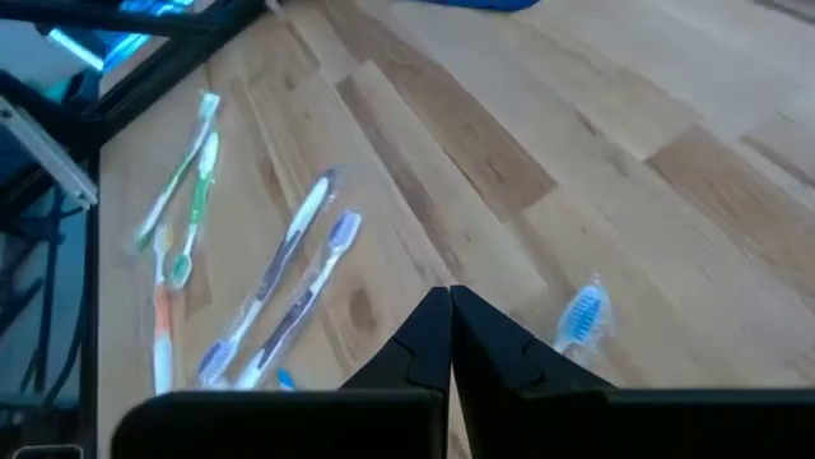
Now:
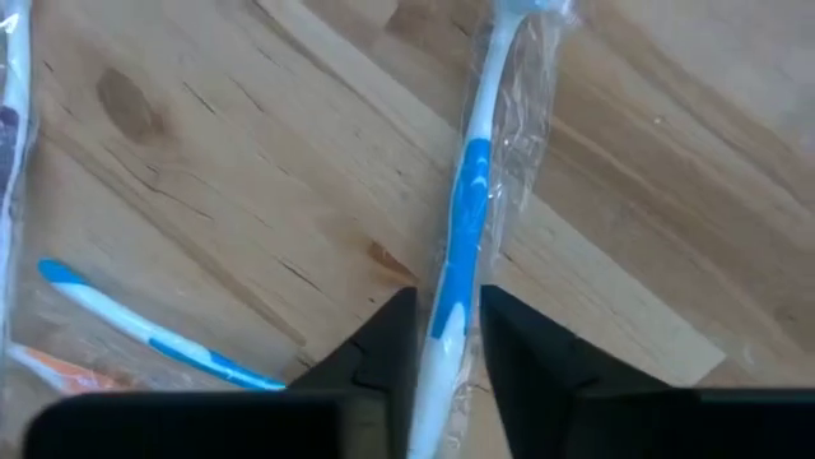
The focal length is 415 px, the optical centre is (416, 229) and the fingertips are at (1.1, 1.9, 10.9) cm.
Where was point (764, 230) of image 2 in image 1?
out of view
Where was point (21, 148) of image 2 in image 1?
[306, 309]
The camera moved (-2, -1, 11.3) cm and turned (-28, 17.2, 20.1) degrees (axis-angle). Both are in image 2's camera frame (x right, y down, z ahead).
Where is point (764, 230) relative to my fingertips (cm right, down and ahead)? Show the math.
Match in image 1: out of view, so can't triangulate
Depth by eye ≈ 11.5 cm
Right of the camera ≈ 9.8 cm
Down from the camera ≈ 0.0 cm
From the fingertips = (right, down, depth) - fingertips = (9.8, 0.0, 11.5) - (1.1, 1.9, 10.9) = (8.7, -1.9, 0.6) cm
Would the fingertips close on that exact spot? no
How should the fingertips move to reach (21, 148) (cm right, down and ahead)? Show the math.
Match in image 1: (306, 309)
Lens distortion: small
Without the rotation = (306, 309) rotated by (28, -17.2, -20.1) degrees = (159, 164)
Parallax in x = 159 - 21 = 138 px
Pixels from centre = 159 - 416 = -257 px
Depth = (focal length · move right - pixels from centre · move ahead) / parallax = (415 · (-2) - (-257) · 11.3) / 138 = (-830 - (-2904.1)) / 138 = 2074.1 / 138 = 15.0 cm
Right of the camera ≈ -14.5 cm
Down from the camera ≈ -3.0 cm
From the fingertips = (right, down, depth) - fingertips = (-14.5, -3.0, 15.0) - (1.1, 1.9, 10.9) = (-15.6, -4.9, 4.1) cm
Would the fingertips close on that exact spot? no
